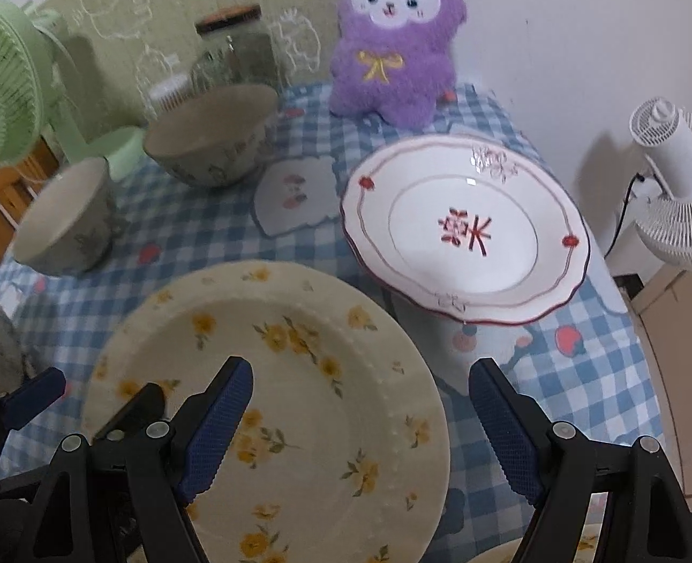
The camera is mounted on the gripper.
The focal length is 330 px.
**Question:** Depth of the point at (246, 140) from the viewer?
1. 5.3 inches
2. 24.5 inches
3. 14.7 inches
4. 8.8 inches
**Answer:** 4

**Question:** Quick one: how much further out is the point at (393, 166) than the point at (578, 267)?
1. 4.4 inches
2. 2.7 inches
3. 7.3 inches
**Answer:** 2

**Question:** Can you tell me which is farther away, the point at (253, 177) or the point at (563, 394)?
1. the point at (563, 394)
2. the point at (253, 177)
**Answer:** 2

